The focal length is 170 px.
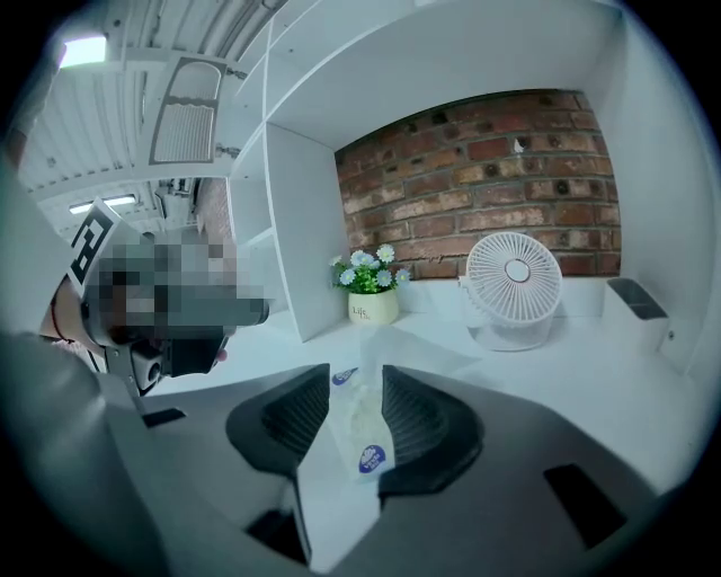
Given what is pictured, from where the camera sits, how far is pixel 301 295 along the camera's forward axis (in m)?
0.36

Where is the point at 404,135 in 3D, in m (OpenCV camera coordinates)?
(0.134, -0.420, 0.385)

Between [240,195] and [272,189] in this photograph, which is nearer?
[272,189]

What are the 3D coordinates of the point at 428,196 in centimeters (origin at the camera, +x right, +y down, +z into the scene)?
(18.9, -23.2, 40.7)

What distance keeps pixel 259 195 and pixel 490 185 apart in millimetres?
689

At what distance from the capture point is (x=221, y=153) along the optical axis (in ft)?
1.29

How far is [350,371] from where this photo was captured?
0.842 ft

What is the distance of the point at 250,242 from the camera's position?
398 millimetres

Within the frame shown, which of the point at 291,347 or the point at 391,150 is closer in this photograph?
the point at 291,347

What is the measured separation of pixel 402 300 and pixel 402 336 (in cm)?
12.8

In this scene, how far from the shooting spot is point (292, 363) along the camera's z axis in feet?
0.97

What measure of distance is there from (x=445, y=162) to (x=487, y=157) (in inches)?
4.18

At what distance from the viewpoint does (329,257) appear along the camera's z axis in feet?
1.41

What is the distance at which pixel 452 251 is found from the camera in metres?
0.41

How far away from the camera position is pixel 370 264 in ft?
1.09

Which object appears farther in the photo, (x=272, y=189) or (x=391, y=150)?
(x=391, y=150)

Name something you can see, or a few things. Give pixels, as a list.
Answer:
- pack (358, 434)

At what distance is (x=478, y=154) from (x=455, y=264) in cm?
28.7
